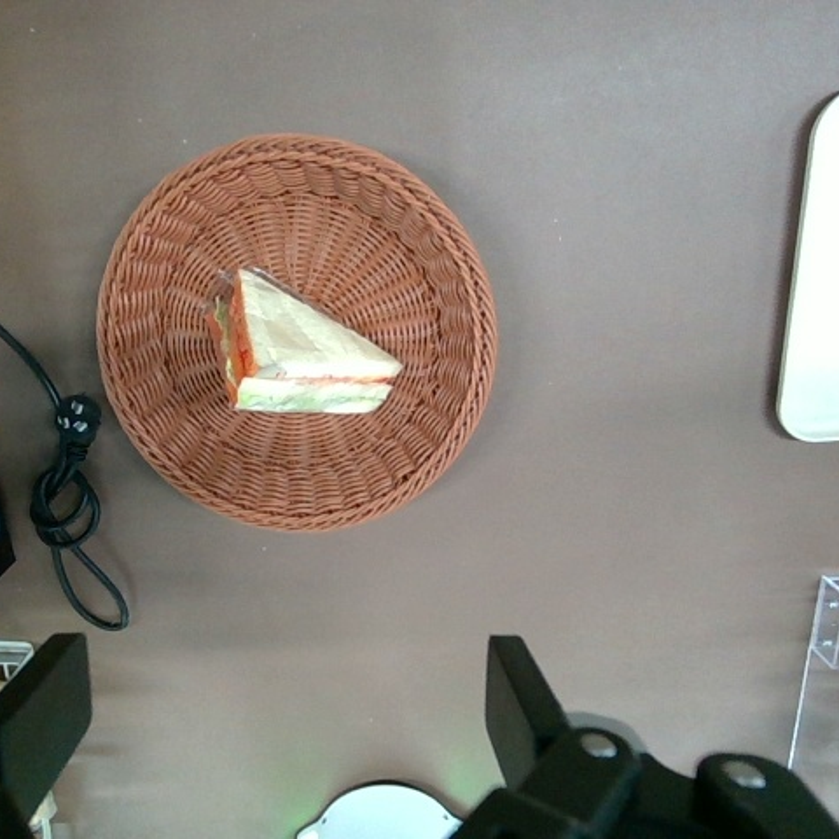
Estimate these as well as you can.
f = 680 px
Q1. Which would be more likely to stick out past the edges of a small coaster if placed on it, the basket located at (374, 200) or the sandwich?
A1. the basket

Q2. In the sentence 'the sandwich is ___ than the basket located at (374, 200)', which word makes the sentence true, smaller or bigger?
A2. smaller

